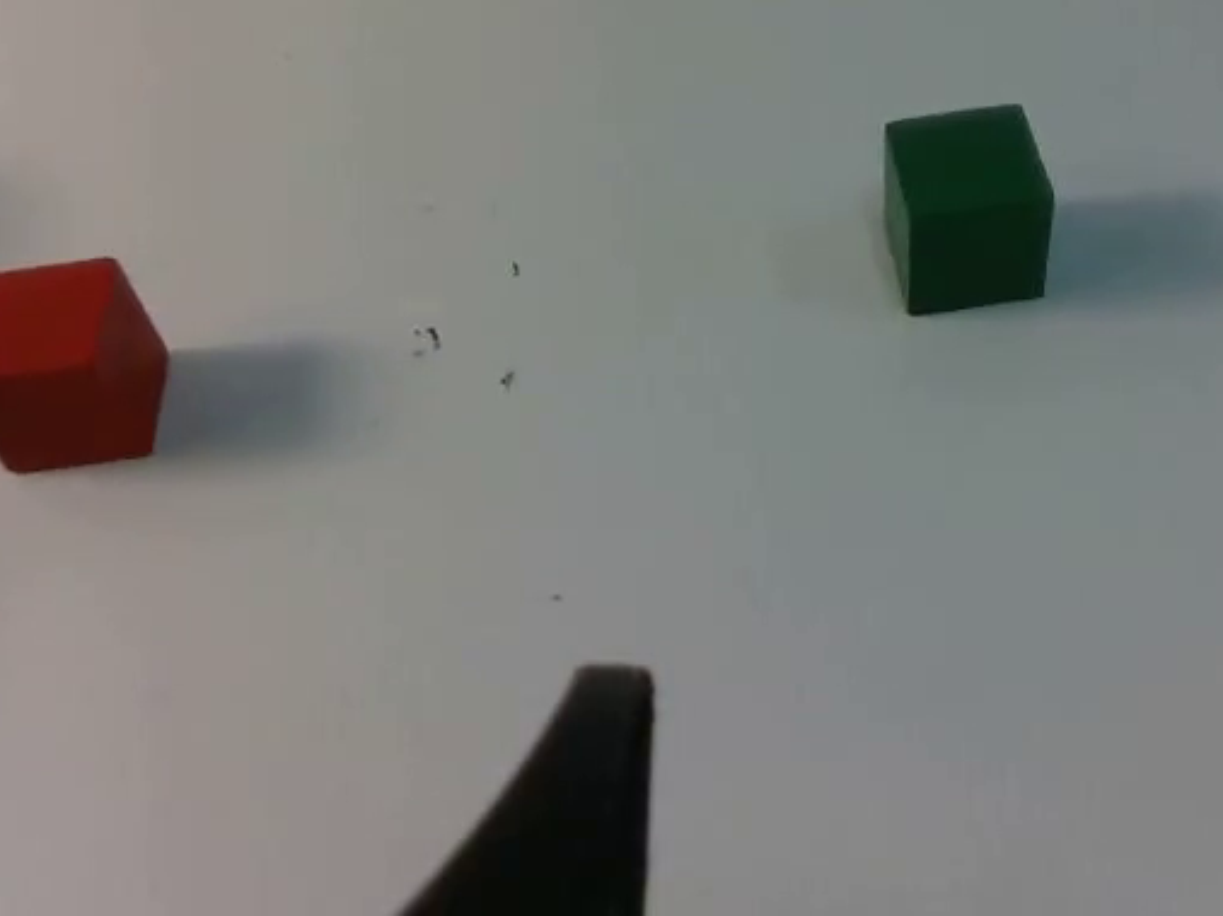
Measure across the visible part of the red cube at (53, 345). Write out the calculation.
Physical size ≈ 6.9 cm
Edge pixels: (44, 267), (69, 466)
Apparent size = √((69 - 44)² + (466 - 267)²) = 201 px
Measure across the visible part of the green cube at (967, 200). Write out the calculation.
Physical size ≈ 6.9 cm
Edge pixels: (953, 111), (984, 304)
Apparent size = √((984 - 953)² + (304 - 111)²) = 195 px
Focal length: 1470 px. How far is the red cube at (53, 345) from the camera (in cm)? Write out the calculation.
Distance from the camera = focal length · physical size / apparent size = 1470 · 6.9 / 201 = 50.5 cm
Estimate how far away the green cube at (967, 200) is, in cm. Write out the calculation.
Distance from the camera = focal length · physical size / apparent size = 1470 · 6.9 / 195 = 52.0 cm
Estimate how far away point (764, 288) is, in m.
0.54
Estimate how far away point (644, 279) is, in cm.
54.9
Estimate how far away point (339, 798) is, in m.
0.42
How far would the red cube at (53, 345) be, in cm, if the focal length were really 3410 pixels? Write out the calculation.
Distance from the camera = focal length · physical size / apparent size = 3410 · 6.9 / 201 = 117.1 cm
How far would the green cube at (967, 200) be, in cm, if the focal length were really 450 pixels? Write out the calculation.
Distance from the camera = focal length · physical size / apparent size = 450 · 6.9 / 195 = 15.9 cm
